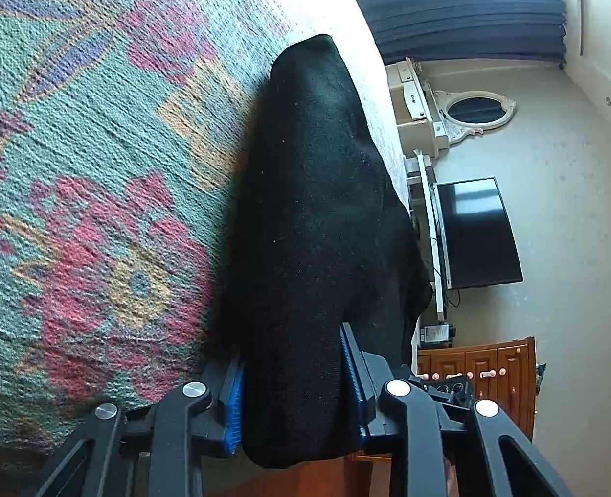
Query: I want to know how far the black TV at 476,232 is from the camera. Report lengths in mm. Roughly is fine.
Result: 1774
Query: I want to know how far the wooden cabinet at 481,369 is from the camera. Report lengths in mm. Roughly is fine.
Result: 1322
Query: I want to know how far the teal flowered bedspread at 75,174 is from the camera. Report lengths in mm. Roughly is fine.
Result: 63
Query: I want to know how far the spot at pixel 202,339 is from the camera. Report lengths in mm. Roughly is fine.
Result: 105
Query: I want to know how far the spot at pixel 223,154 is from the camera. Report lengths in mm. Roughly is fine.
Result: 129
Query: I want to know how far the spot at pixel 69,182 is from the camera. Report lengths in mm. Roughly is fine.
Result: 61
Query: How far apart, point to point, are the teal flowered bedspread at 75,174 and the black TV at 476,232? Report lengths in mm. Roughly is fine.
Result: 2091
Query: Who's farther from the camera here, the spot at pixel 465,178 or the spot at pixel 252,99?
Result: spot at pixel 465,178
